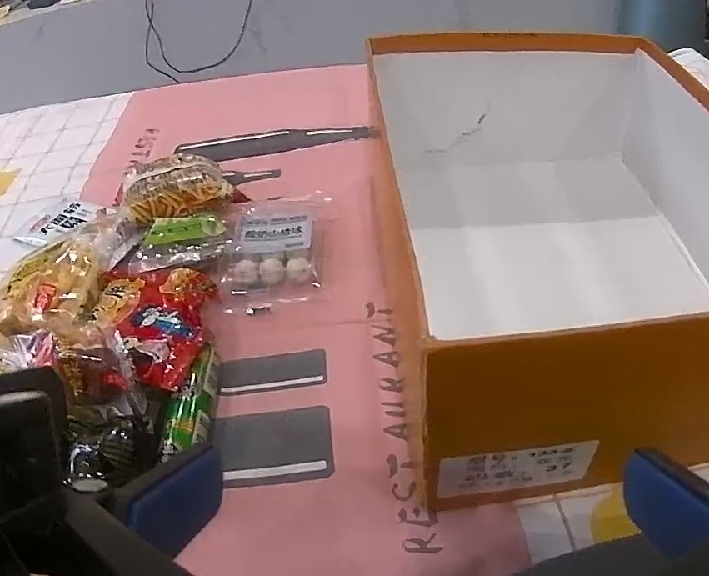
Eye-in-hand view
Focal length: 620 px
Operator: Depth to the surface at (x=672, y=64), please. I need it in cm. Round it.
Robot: 37 centimeters
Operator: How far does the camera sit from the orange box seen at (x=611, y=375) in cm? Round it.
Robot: 21 centimeters
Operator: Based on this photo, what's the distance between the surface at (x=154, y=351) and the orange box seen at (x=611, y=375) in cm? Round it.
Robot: 23 centimeters
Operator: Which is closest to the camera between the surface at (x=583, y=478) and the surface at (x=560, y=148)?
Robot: the surface at (x=583, y=478)
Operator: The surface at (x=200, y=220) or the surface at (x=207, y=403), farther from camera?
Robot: the surface at (x=200, y=220)
